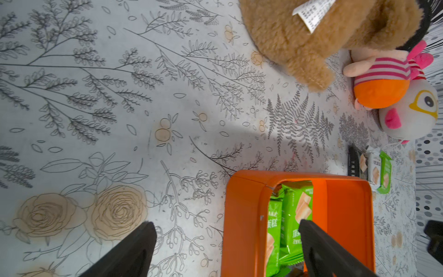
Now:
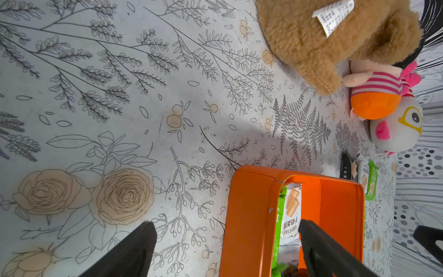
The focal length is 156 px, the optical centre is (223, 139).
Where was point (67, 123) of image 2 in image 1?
[58, 149]
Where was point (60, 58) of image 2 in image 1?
[47, 89]
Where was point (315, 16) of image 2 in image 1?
[296, 13]
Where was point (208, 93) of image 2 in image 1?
[196, 103]
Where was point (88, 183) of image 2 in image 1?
[82, 203]
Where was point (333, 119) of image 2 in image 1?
[335, 112]
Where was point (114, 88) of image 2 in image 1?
[101, 111]
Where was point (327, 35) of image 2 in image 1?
[311, 31]
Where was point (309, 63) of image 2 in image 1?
[297, 61]
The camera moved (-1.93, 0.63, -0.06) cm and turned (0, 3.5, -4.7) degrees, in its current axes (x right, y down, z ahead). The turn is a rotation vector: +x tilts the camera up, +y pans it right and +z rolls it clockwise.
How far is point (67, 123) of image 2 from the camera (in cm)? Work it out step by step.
Same point in image 1: (58, 149)
Lens distortion: small
With the camera's turn undone = (58, 149) rotated by (0, -3.5, 4.7) degrees = (36, 135)
Parallax in x = 36 - 67 = -31 px
Pixels from centre = 36 - 223 = -187 px
Depth = (focal length * move right - pixels from centre * move ahead) / parallax = (156 * (-1.93) - (-187) * (-0.06)) / (-31) = (-301.08 - 11.22) / (-31) = -312.3 / (-31) = 10.1 cm
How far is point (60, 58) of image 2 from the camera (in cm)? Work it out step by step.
Same point in image 1: (47, 89)
Lens distortion: small, but non-square pixels can throw off triangulation
Depth by eye ~ 10.0 cm
